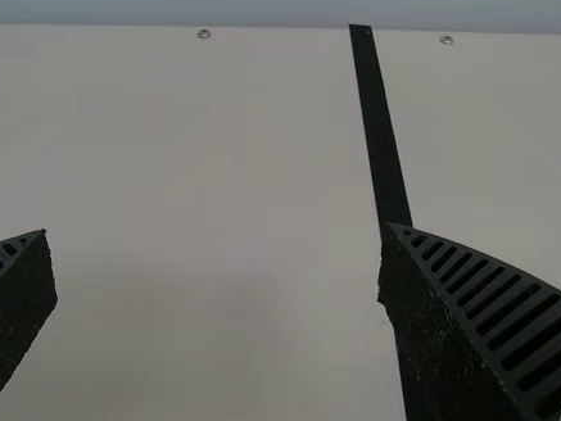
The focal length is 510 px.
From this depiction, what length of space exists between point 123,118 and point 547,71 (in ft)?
1.368

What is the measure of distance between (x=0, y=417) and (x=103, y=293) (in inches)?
3.72

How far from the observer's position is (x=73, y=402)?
0.273 meters

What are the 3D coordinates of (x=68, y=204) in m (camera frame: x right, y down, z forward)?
(-0.161, -0.004, 0.375)

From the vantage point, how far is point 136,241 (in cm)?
35.4

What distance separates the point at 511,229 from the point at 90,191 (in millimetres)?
319

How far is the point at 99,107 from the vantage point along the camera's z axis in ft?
1.502

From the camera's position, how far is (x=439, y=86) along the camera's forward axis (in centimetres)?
50.2

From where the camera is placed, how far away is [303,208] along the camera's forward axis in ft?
1.262

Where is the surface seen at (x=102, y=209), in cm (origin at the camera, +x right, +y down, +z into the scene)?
(-13.5, 0.0, 37.4)

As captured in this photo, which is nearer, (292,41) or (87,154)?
(87,154)

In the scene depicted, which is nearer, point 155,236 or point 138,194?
point 155,236

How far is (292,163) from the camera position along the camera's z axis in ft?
1.374

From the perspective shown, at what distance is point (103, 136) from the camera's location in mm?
430

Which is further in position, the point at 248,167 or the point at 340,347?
the point at 248,167

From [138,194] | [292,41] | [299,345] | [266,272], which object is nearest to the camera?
[299,345]

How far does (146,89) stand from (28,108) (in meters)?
0.109

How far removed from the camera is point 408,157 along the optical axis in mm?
431

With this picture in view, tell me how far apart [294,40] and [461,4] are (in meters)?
0.206

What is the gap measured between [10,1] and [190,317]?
0.486m

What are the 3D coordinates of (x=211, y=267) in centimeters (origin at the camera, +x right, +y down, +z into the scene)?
(-4.8, 3.9, 34.3)

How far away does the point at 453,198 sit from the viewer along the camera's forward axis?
40.1cm

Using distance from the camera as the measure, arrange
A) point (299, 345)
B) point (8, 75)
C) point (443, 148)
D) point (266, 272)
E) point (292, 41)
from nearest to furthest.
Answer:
1. point (299, 345)
2. point (266, 272)
3. point (443, 148)
4. point (8, 75)
5. point (292, 41)
